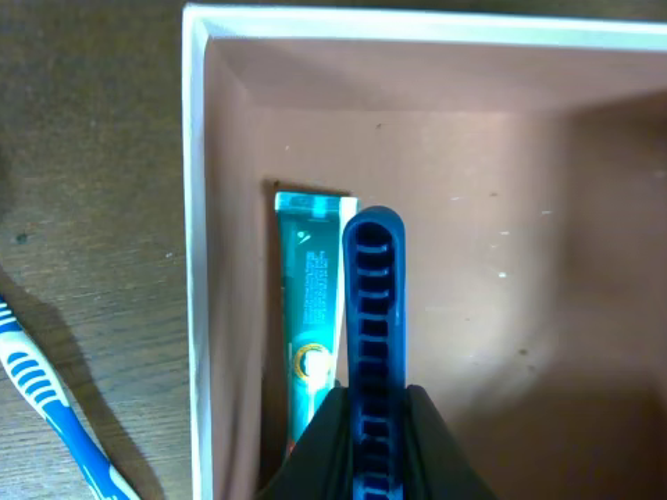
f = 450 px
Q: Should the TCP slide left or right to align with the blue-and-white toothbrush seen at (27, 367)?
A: left
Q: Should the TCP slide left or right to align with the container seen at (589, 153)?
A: right
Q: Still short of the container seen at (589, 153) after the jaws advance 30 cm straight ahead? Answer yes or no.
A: no
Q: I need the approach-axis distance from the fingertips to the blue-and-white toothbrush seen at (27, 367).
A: 0.068 m
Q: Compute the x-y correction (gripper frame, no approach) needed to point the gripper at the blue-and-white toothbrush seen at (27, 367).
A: left by 0.141 m, then down by 0.048 m
